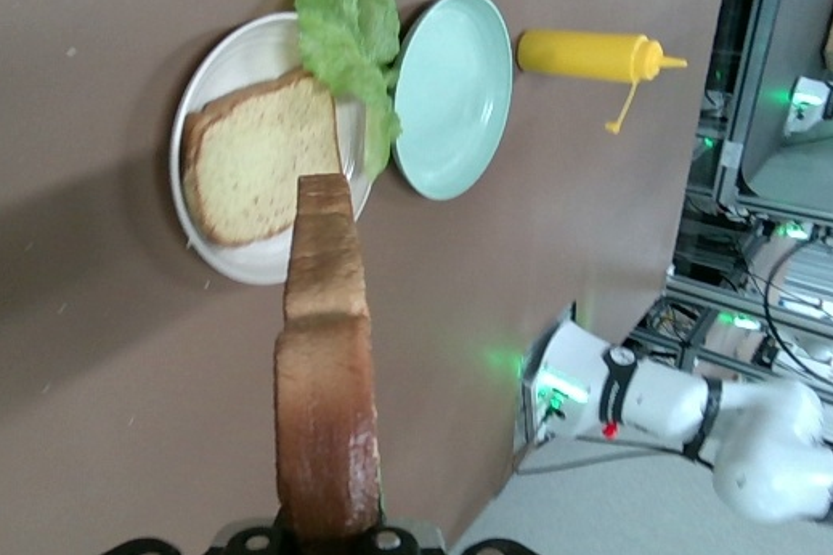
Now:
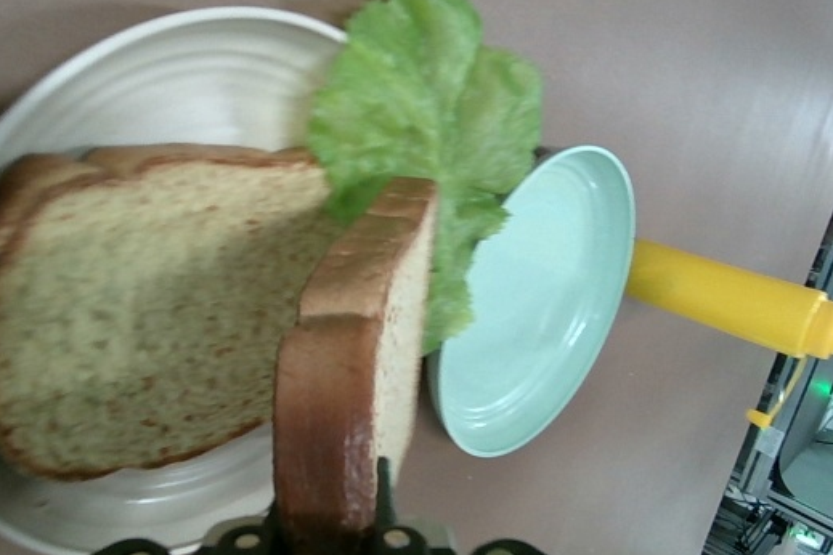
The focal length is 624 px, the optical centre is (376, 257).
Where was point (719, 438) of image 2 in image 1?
[663, 159]
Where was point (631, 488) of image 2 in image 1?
[583, 208]
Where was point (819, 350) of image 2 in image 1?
[644, 75]
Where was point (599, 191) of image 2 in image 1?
[481, 13]
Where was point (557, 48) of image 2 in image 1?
out of view
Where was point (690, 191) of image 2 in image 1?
out of view
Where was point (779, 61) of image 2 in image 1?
out of view
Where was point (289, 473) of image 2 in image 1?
on the gripper
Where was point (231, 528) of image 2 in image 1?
on the gripper
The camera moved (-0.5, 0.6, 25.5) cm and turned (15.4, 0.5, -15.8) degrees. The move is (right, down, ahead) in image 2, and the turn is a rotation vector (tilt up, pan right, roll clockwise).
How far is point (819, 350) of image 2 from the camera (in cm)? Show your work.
In image 1: (644, 75)
Lens distortion: small
With the camera's turn undone = (644, 75) rotated by (-15.4, -0.5, 15.8) degrees = (647, 322)
Disparity in x = 647 - 819 = -172 px
Pixels from centre = 647 - 376 = 271 px
Depth = (focal length * move right - pixels from centre * move ahead) / disparity = (624 * (-0.5) - 271 * 25.5) / (-172) = (-312 - 6910.5) / (-172) = -7222.5 / (-172) = 42.0 cm
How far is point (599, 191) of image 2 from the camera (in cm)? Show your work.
In image 1: (481, 13)
Lens distortion: small
With the camera's turn undone = (481, 13) rotated by (-15.4, -0.5, 15.8) degrees = (506, 224)
Disparity in x = 506 - 599 = -93 px
Pixels from centre = 506 - 376 = 130 px
Depth = (focal length * move right - pixels from centre * move ahead) / disparity = (624 * (-0.5) - 130 * 25.5) / (-93) = (-312 - 3315) / (-93) = -3627 / (-93) = 39.0 cm
